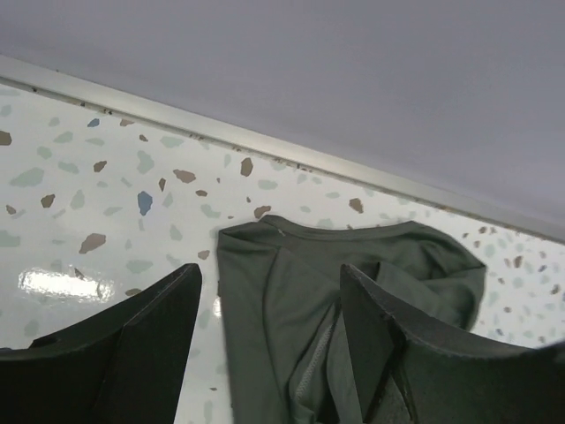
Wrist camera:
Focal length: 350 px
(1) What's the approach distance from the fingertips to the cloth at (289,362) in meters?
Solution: ~0.029m
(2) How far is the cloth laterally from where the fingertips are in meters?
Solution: right by 0.009m
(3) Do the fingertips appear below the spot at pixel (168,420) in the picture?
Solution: no
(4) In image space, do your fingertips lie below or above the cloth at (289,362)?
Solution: above
